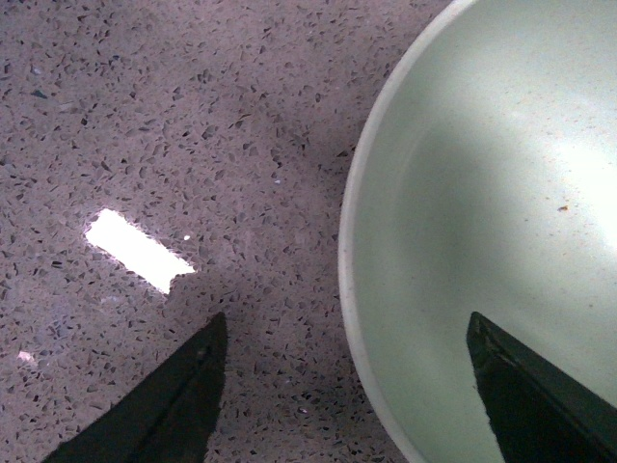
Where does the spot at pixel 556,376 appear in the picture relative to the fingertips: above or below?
below
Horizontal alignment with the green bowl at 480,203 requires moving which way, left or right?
right
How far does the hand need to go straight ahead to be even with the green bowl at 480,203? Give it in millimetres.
around 40 millimetres
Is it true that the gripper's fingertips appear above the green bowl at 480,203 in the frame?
no
